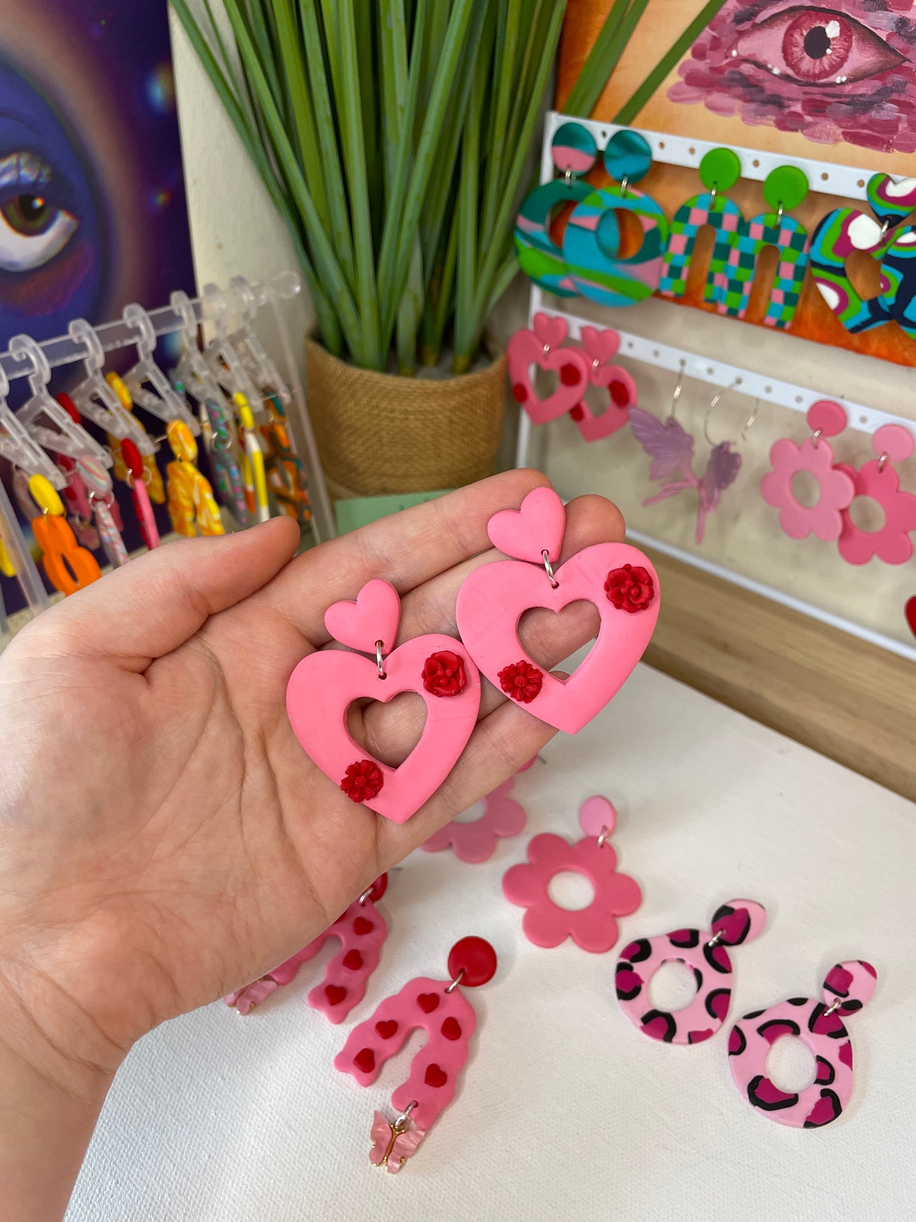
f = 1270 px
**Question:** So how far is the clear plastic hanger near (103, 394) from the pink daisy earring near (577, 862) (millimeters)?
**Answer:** roughly 224 millimeters

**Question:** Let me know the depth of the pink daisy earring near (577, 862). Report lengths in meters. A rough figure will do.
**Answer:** roughly 0.42 meters

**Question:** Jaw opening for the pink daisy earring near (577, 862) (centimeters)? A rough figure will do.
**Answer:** roughly 4 centimeters

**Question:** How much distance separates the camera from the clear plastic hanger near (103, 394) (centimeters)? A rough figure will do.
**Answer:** roughly 43 centimeters

